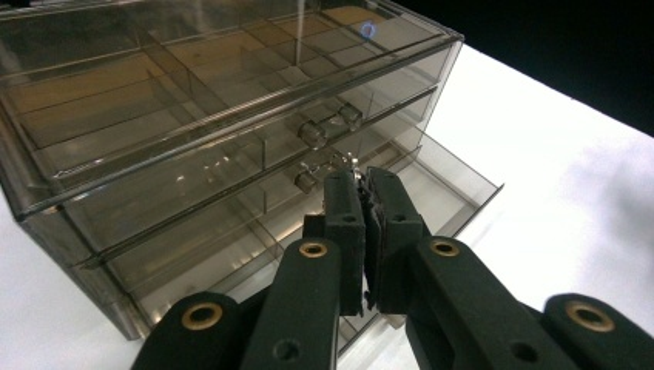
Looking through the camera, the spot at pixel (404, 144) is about 26.7 centimeters away.
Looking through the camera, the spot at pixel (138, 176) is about 10.8 centimeters away.
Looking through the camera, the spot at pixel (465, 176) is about 24.8 centimeters away.
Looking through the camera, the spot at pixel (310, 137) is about 15.2 centimeters away.
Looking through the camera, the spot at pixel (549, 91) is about 40.0 centimeters away.
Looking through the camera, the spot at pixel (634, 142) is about 34.9 centimeters away.
